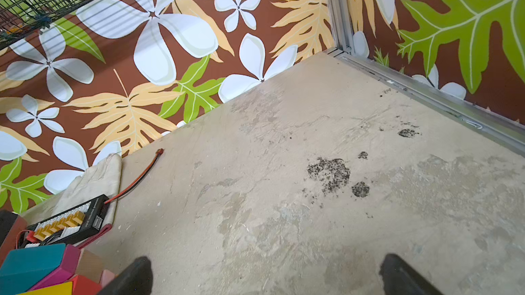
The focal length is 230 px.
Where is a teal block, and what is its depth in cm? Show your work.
Position in the image: (28, 264)
Edges: (11, 251), (36, 283)
Size in pixels = √((36 - 11)² + (283 - 251)²) = 41 px
Actual size ≈ 3.9 cm
Depth = focal length · actual size / size in pixels = 230 · 3.9 / 41 = 21.9 cm
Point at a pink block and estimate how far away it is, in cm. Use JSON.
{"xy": [62, 273], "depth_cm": 21.7}
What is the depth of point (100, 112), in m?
0.54
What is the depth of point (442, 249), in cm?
18.7
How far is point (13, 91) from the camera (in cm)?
47.7
